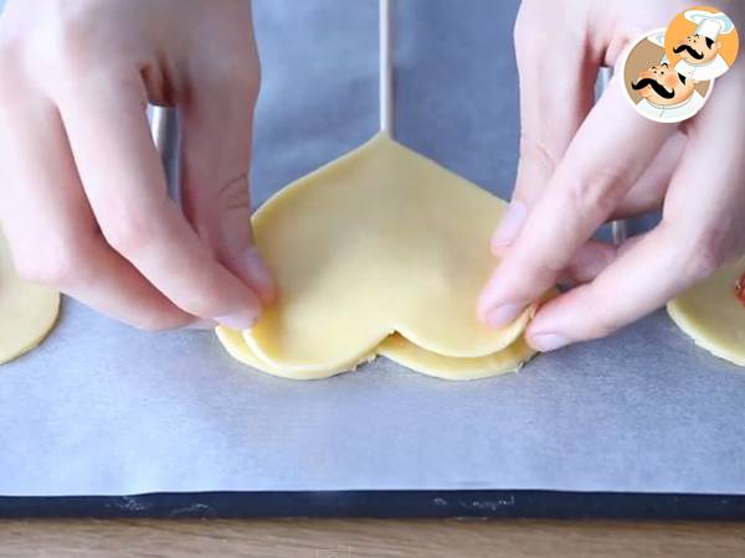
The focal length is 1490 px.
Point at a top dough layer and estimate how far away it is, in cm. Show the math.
Position in the image: (376, 261)
Edges: (245, 332), (498, 221)
Size in the image = sqrt((498 - 245)^2 + (332 - 221)^2) = 276 px
True size: about 8.2 cm
Distance = focal length * true size / size in the image = 1490 * 8.2 / 276 = 44.3 cm
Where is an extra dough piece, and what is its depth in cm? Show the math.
Position in the image: (402, 358)
Edges: (229, 354), (529, 358)
Size in the image = sqrt((529 - 229)^2 + (358 - 354)^2) = 300 px
True size: about 8.8 cm
Distance = focal length * true size / size in the image = 1490 * 8.8 / 300 = 43.7 cm
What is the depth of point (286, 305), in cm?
43.8
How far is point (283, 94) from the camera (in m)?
0.510
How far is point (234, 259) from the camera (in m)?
0.430
